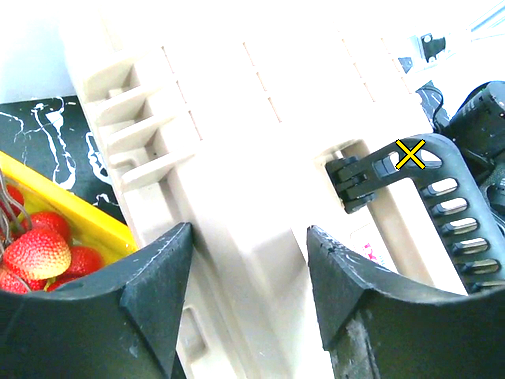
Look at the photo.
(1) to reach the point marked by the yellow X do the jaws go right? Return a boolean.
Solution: True
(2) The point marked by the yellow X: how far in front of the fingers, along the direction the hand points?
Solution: Approximately 30 mm.
